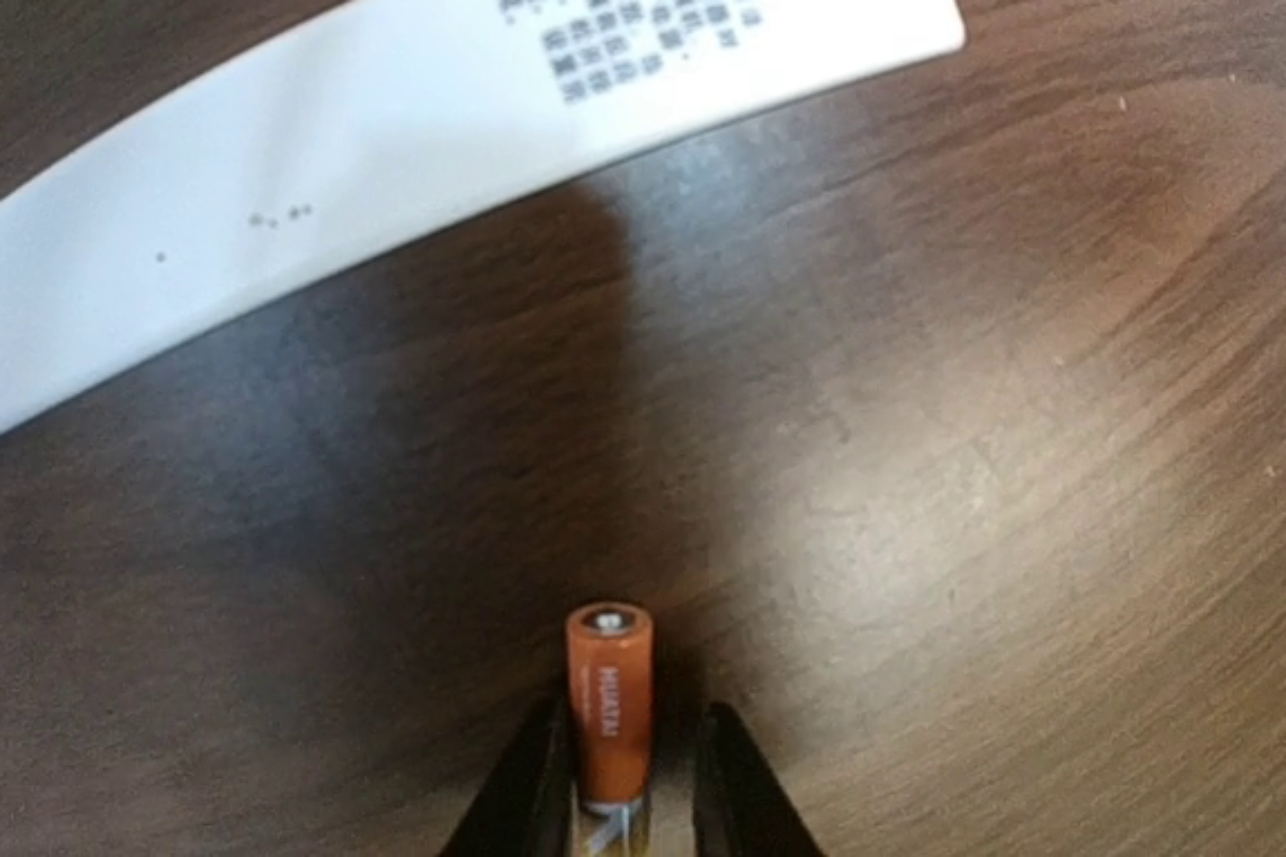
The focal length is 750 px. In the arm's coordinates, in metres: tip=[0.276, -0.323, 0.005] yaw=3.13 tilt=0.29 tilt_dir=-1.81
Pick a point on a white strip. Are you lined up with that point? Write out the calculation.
White strip: at (410, 108)
Where the gripper would land: (634, 733)
Offset right in the image ≈ -0.025 m
Offset up in the image ≈ 0.080 m
Image right, in the arm's axes = (cos(yaw), sin(yaw)) = (cos(3.13), sin(3.13)) = (-1.000, 0.012)
Image up, in the arm's axes = (-sin(yaw), cos(yaw)) = (-0.012, -1.000)
Move = offset right × image right + offset up × image up = -0.025 × (-1.000, 0.012) + 0.080 × (-0.012, -1.000) = (0.024, -0.080) m
New position = tip + move = (0.276, -0.323) + (0.024, -0.080) = (0.300, -0.403) m
Distance to move = √(0.024² + (-0.080)²) = 0.084 m
Lined up (within 0.02 m)? 0.084 ≥ 0.02, so no
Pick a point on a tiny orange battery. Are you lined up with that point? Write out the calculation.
Tiny orange battery: at (609, 634)
Where the gripper would land: (634, 733)
Offset right in the image ≈ -0.003 m
Offset up in the image ≈ 0.019 m
Image right, in the arm's axes = (cos(yaw), sin(yaw)) = (cos(3.13), sin(3.13)) = (-1.000, 0.012)
Image up, in the arm's axes = (-sin(yaw), cos(yaw)) = (-0.012, -1.000)
Move = offset right × image right + offset up × image up = -0.003 × (-1.000, 0.012) + 0.019 × (-0.012, -1.000) = (0.003, -0.019) m
New position = tip + move = (0.276, -0.323) + (0.003, -0.019) = (0.279, -0.342) m
Distance to move = √(0.003² + (-0.019)²) = 0.019 m
Lined up (within 0.02 m)? 0.019 < 0.02, so yes
